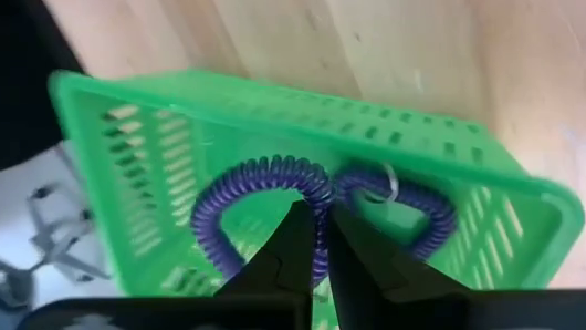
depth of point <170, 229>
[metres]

0.177 metres

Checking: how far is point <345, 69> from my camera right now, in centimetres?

13.3 centimetres

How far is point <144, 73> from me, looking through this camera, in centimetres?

17.3 centimetres

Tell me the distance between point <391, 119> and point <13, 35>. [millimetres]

214 millimetres

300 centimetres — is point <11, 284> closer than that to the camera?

Yes

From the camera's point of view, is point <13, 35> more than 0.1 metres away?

Yes

